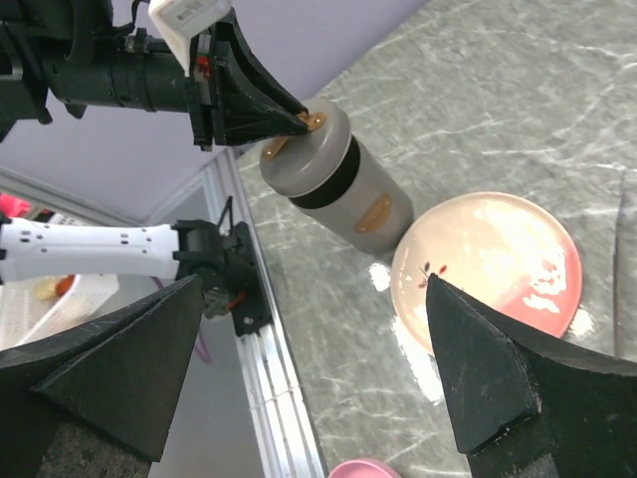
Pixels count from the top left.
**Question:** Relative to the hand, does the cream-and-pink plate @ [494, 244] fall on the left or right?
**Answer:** Right.

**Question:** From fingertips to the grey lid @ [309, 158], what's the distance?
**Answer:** 24.6 cm.

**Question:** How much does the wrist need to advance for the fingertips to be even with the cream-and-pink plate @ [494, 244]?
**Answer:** 20.6 cm.

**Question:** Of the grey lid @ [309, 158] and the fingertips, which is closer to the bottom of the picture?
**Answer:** The fingertips.

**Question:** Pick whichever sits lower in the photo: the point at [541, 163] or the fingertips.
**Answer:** The fingertips.

